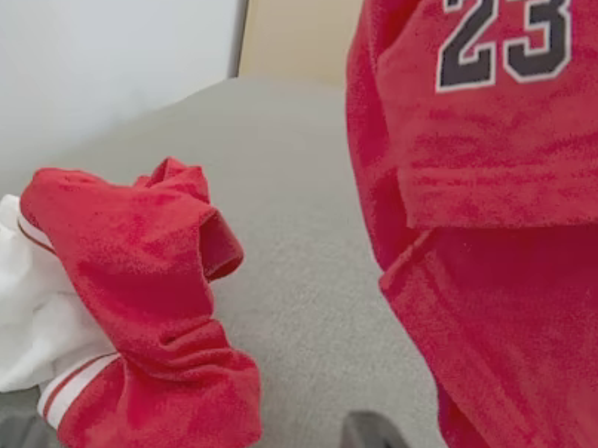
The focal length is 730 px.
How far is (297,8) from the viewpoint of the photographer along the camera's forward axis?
4.856ft

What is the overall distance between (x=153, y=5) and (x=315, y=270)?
79.5 centimetres

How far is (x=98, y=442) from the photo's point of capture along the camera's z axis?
1.018 ft

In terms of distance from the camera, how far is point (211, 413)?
1.039ft

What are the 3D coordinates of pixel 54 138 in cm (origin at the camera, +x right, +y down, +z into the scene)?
(-32.5, -11.6, 96.8)

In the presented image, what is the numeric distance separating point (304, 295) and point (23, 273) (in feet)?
0.652

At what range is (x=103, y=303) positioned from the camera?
12.87 inches

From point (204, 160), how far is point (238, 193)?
99mm

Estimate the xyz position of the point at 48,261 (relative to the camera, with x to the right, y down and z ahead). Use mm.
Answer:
(-126, 17, 355)

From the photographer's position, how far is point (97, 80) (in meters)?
1.052

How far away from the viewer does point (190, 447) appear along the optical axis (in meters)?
0.304

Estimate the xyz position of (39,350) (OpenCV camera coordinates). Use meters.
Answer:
(-0.128, 0.061, 0.340)

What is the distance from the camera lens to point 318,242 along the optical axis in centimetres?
56.5

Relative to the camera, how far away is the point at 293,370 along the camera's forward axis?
0.411 metres

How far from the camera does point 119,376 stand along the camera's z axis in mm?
330
